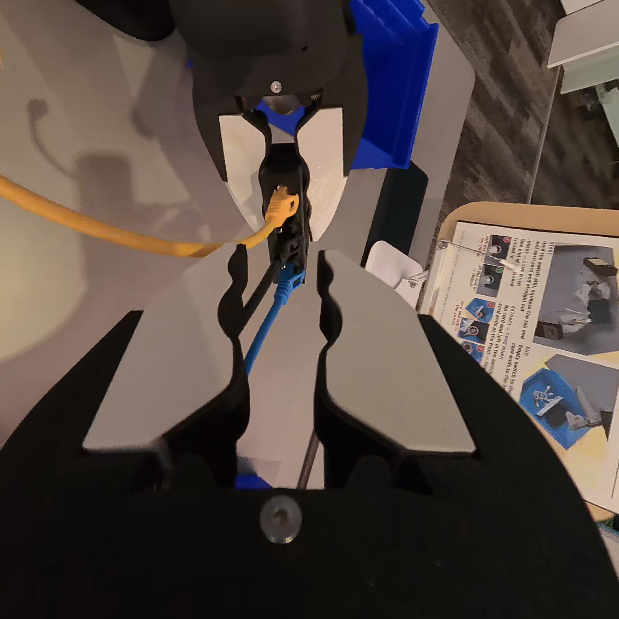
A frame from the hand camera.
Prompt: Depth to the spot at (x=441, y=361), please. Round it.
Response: about 0.08 m

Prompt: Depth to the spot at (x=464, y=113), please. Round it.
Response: about 0.71 m

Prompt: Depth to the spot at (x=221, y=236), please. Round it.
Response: about 0.42 m

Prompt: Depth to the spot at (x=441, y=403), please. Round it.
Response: about 0.07 m

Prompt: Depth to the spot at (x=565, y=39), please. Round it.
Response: about 2.61 m

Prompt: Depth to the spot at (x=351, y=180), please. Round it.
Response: about 0.54 m

